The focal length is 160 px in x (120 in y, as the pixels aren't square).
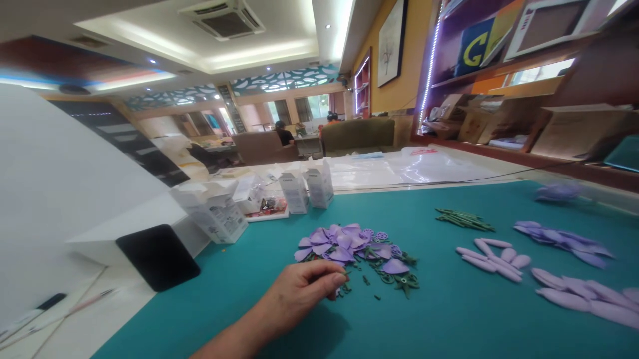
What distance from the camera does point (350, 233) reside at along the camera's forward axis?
0.400 m

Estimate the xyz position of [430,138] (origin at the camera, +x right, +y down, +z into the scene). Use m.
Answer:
(0.877, -0.431, 1.232)

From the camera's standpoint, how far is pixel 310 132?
167.33 inches

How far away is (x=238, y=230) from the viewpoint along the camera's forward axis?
46.8 centimetres

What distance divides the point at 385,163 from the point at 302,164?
2.114 ft

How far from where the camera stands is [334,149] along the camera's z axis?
1.690 m

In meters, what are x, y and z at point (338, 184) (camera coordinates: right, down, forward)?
(0.099, 0.026, 0.786)

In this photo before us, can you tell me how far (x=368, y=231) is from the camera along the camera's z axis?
40.8 cm

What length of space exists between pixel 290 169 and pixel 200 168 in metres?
0.793

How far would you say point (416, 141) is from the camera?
55.37 inches

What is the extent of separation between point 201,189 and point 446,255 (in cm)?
61.7

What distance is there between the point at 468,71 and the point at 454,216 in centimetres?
113.4

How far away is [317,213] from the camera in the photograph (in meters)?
0.530

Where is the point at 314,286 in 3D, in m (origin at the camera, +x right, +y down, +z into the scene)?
(-0.004, 0.170, 0.188)

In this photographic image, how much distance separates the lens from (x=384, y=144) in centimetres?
160.9

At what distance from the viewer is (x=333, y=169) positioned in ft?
3.186
